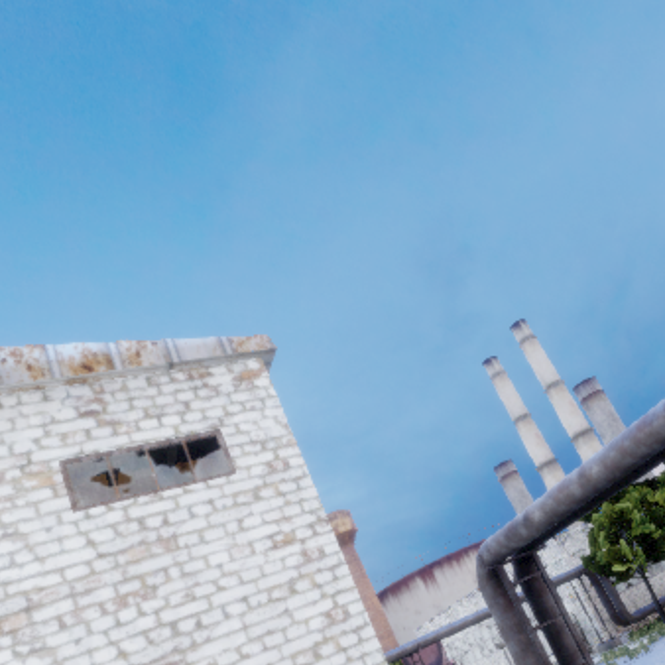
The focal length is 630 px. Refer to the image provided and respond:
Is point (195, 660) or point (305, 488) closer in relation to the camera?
point (195, 660)

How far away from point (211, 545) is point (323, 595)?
227 centimetres

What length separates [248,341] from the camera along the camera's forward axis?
47.4ft

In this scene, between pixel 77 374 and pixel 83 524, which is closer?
pixel 83 524

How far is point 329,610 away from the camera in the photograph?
1132 cm

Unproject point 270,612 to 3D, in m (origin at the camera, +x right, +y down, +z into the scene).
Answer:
(-1.11, 5.14, 11.08)

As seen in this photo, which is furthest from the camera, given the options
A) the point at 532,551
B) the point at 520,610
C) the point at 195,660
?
the point at 532,551

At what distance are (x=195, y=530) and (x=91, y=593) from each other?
1.95m

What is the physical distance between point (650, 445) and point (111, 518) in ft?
30.3

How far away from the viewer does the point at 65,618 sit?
1036 centimetres

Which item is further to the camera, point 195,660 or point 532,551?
point 532,551

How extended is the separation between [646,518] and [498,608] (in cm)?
2619

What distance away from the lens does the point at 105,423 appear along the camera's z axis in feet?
41.7

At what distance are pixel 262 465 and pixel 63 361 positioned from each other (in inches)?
163

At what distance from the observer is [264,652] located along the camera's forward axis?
418 inches

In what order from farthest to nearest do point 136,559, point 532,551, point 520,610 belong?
point 532,551 → point 520,610 → point 136,559

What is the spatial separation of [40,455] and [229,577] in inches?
156

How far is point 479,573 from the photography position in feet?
41.9

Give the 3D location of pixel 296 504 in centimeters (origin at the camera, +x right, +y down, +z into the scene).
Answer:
(-68, 353, 1256)

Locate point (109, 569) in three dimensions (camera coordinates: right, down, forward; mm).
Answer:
(-3746, 4137, 10997)

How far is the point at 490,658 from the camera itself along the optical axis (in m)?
47.3

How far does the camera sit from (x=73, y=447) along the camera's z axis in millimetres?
12276

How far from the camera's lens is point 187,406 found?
13.4m
